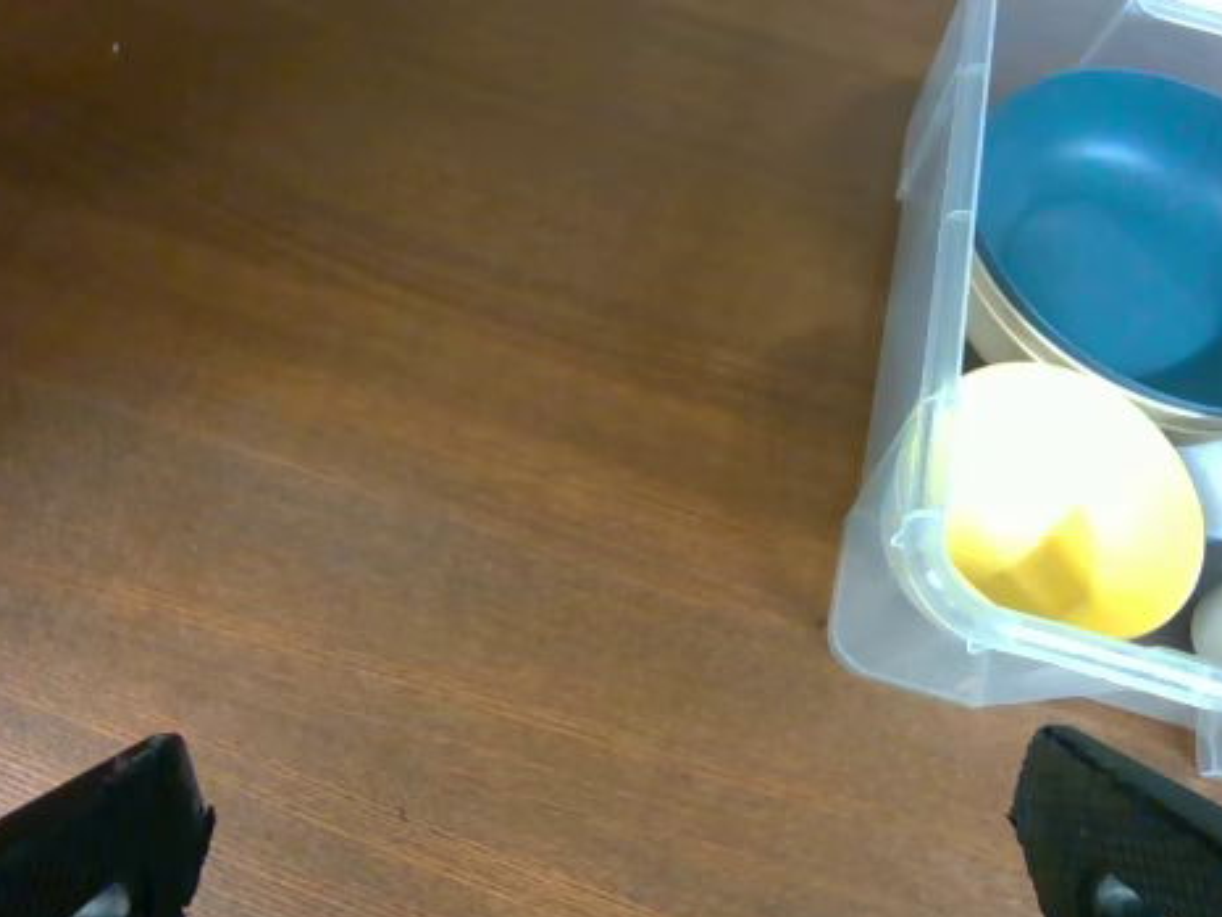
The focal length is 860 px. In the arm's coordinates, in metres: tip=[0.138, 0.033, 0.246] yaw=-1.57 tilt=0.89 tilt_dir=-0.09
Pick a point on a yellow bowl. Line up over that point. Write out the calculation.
Yellow bowl: at (1076, 508)
Where the gripper would land: (542, 840)
Error right in the image ≈ 0.233 m
Error up in the image ≈ 0.140 m
Image right, in the arm's axes = (cos(yaw), sin(yaw)) = (cos(-1.57), sin(-1.57)) = (0.001, -1.000)
Image up, in the arm's axes = (-sin(yaw), cos(yaw)) = (1.000, 0.001)
Move = error right × image right + error up × image up = 0.233 × (0.001, -1.000) + 0.140 × (1.000, 0.001) = (0.140, -0.233) m
Target = tip + move = (0.138, 0.033) + (0.140, -0.233) = (0.278, -0.200) m
Distance to move = √(0.140² + (-0.233)²) = 0.272 m
Lined up before moving (within 0.02 m)? 0.272 ≥ 0.02, so no
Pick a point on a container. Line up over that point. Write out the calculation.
Container: at (947, 629)
Where the gripper would land: (542, 840)
Error right in the image ≈ 0.119 m
Error up in the image ≈ 0.059 m
Image right, in the arm's axes = (cos(yaw), sin(yaw)) = (cos(-1.57), sin(-1.57)) = (0.001, -1.000)
Image up, in the arm's axes = (-sin(yaw), cos(yaw)) = (1.000, 0.001)
Move = error right × image right + error up × image up = 0.119 × (0.001, -1.000) + 0.059 × (1.000, 0.001) = (0.059, -0.119) m
Target = tip + move = (0.138, 0.033) + (0.059, -0.119) = (0.197, -0.086) m
Distance to move = √(0.059² + (-0.119)²) = 0.133 m
Lined up before moving (within 0.02 m)? 0.133 ≥ 0.02, so no
